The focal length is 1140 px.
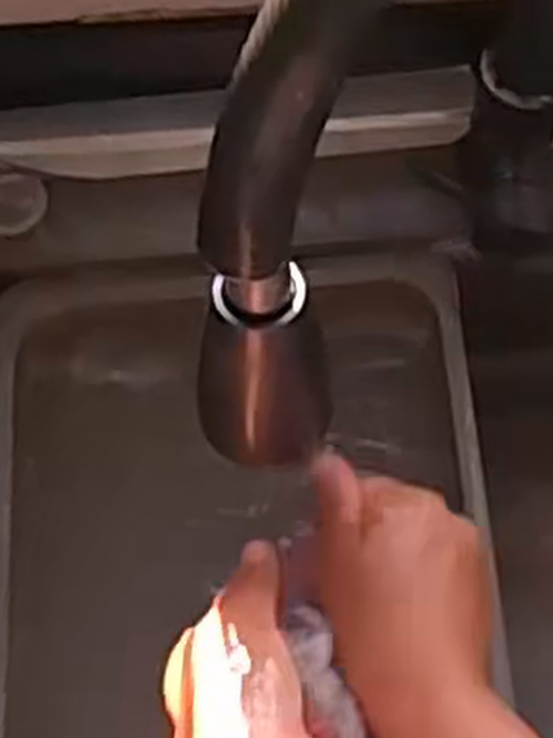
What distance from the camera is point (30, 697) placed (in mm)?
567

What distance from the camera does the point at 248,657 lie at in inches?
16.94

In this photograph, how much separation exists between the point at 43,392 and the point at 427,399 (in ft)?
0.686

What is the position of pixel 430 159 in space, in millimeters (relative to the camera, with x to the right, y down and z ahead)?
(83, -113, 606)

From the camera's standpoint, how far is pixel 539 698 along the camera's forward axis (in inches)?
28.97

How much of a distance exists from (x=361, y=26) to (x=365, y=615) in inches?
9.18

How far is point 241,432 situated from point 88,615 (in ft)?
0.608

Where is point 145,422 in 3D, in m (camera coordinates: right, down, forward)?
(-0.068, 0.027, 0.608)

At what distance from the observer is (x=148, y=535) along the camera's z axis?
59.0 centimetres

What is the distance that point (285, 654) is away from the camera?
43.8 cm

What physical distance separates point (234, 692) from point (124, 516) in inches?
7.58

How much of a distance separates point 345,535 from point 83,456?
0.636 ft

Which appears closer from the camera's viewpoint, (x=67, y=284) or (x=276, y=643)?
(x=276, y=643)

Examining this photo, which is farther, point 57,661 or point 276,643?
point 57,661

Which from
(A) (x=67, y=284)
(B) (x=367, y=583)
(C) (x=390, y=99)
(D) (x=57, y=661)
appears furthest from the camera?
(C) (x=390, y=99)

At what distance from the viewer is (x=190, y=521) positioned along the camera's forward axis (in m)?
0.593

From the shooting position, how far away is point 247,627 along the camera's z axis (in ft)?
1.454

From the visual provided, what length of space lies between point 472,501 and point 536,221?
14.8 centimetres

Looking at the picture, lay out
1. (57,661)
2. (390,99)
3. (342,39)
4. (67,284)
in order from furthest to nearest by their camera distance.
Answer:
(390,99)
(67,284)
(57,661)
(342,39)

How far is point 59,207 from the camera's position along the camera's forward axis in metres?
0.632

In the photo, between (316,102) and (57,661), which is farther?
(57,661)

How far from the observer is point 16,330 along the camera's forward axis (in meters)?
0.623

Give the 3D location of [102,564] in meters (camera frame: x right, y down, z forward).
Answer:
(-0.085, 0.096, 0.587)
